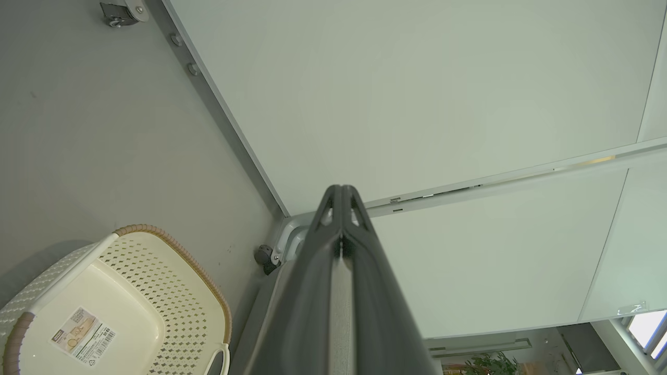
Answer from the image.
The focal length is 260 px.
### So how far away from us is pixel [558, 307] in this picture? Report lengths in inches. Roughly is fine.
It's 46 in away.

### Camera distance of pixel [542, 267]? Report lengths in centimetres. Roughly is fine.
Somewhere near 102 cm.

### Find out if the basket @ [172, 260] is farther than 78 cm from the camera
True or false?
False

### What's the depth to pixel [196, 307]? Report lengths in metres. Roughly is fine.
0.48 m or so.

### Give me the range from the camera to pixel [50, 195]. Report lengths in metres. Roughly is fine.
Maybe 0.38 m.

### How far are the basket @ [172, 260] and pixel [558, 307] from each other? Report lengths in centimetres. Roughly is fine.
Somewhere around 161 cm.

